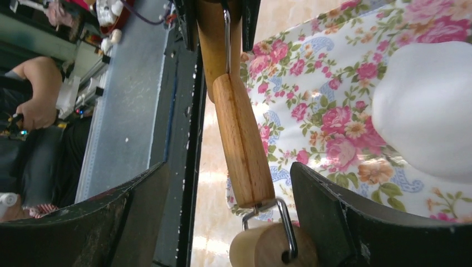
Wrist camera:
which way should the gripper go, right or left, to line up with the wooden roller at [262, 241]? right
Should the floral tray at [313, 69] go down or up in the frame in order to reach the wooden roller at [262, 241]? down
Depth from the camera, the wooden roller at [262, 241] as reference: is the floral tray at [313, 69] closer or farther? farther
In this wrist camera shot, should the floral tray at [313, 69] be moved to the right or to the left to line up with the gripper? left
